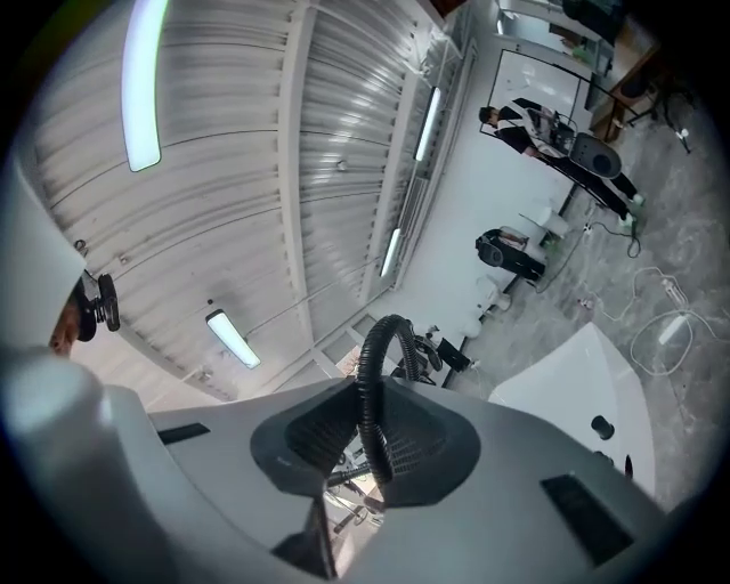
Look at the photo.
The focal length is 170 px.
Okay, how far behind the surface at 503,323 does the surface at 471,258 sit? about 82 centimeters
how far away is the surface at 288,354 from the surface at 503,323 about 419 centimeters
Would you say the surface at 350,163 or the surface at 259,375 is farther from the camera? the surface at 259,375
